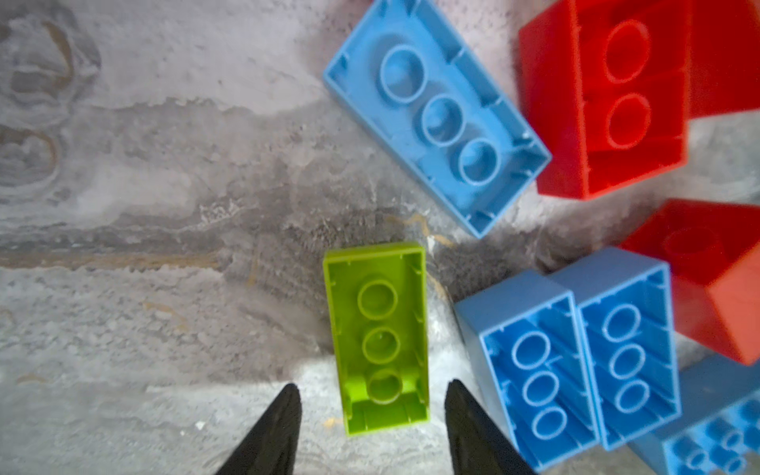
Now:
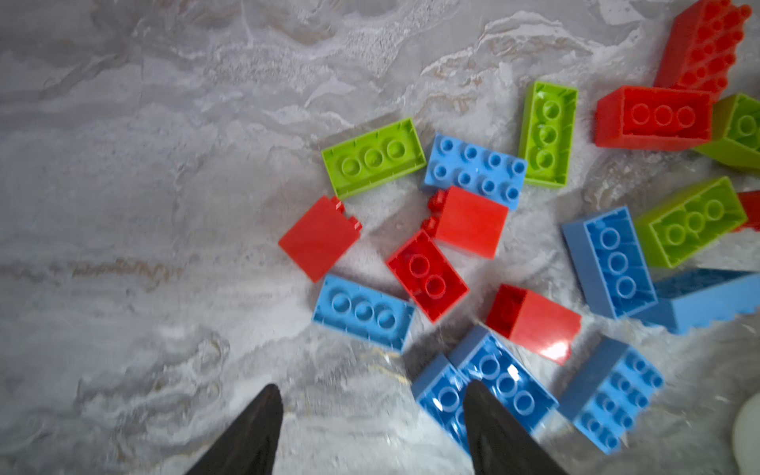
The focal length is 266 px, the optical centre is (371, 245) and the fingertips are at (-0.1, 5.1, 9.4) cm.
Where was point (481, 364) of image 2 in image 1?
[611, 315]
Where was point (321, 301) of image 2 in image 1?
[352, 56]
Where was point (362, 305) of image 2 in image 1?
[442, 105]
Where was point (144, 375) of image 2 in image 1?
out of view
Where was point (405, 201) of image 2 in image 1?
out of view
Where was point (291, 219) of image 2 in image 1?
out of view
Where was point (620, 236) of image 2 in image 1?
out of view
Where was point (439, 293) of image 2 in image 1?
[626, 143]
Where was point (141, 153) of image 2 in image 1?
out of view
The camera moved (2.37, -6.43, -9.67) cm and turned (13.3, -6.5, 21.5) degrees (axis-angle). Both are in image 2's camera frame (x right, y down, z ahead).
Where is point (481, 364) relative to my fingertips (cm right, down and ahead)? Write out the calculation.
Match in image 1: (611, 315)
Lens distortion: small
With the camera's turn undone = (611, 315) rotated by (-13.3, 6.5, -21.5) degrees = (712, 277)
Disparity in x = 712 - 481 = 231 px
Pixels from centre = 712 - 371 = 341 px
Depth = (focal length * move right - pixels from centre * move ahead) / disparity = (266 * 2.37 - 341 * (-9.67)) / 231 = (630.42 - (-3297.47)) / 231 = 3927.89 / 231 = 17.0 cm
Right of the camera ~ 7.0 cm
Down from the camera ~ 7.1 cm
Offset = (right, down, depth) - fingertips = (7.0, 7.1, 17.0) - (-0.1, 5.1, 9.4) = (7.1, 2.0, 7.6) cm
Between the fingers? no
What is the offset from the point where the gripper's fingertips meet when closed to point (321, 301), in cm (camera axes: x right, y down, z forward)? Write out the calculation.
Match in image 1: (352, 56)
Lens distortion: small
With the camera's turn undone = (352, 56) rotated by (-13.3, 6.5, -21.5) degrees = (333, 149)
Disparity in y = 149 - 301 = -152 px
Pixels from centre = 149 - 245 = -96 px
Depth = (focal length * move down - pixels from centre * move ahead) / disparity = (266 * (-6.43) - (-96) * (-9.67)) / (-152) = (-1710.38 - 928.32) / (-152) = -2638.7 / (-152) = 17.4 cm
Right of the camera ~ -3.3 cm
Down from the camera ~ 3.5 cm
Offset = (right, down, depth) - fingertips = (-3.3, 3.5, 17.4) - (-0.1, 5.1, 9.4) = (-3.2, -1.6, 8.0) cm
Between the fingers? no
